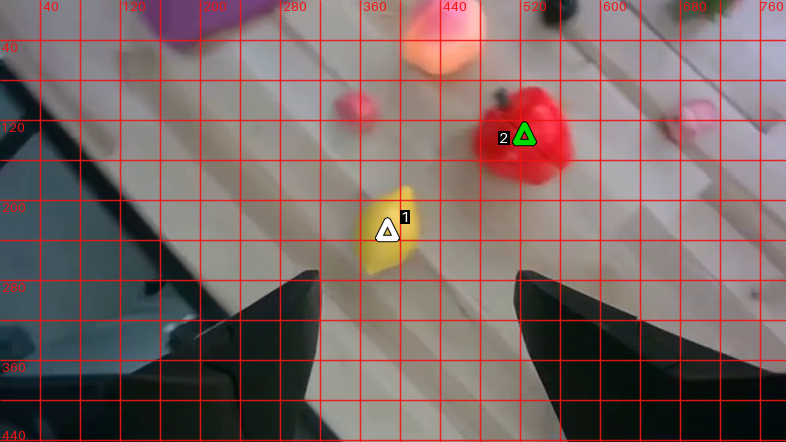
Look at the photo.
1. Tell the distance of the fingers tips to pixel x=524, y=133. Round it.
16 cm
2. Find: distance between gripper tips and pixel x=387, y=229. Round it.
15 cm
